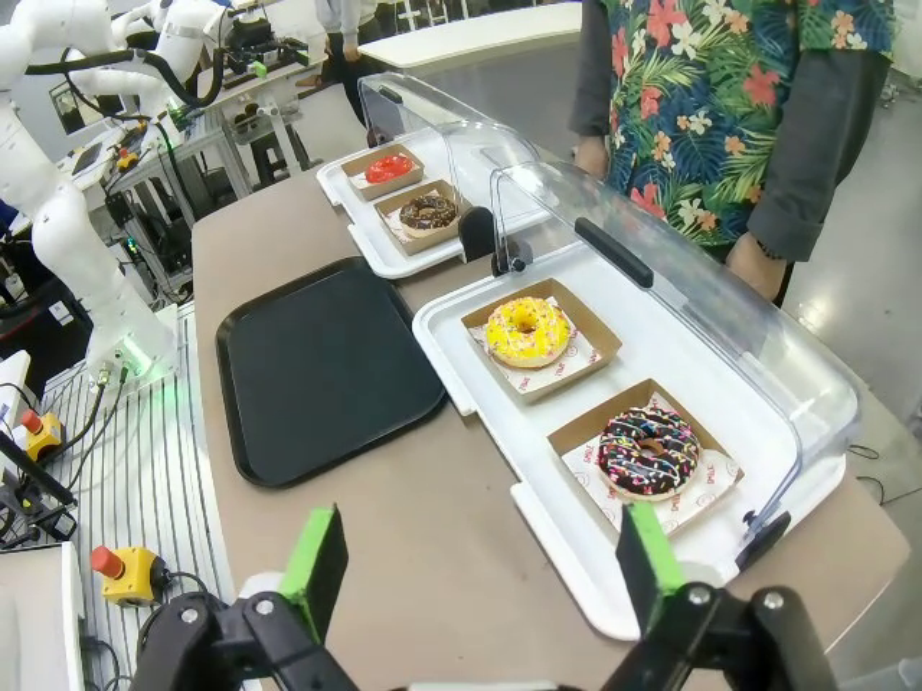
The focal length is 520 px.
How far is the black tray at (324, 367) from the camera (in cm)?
66.3
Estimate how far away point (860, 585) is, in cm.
33.6
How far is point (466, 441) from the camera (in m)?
0.528
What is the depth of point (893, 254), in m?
1.663
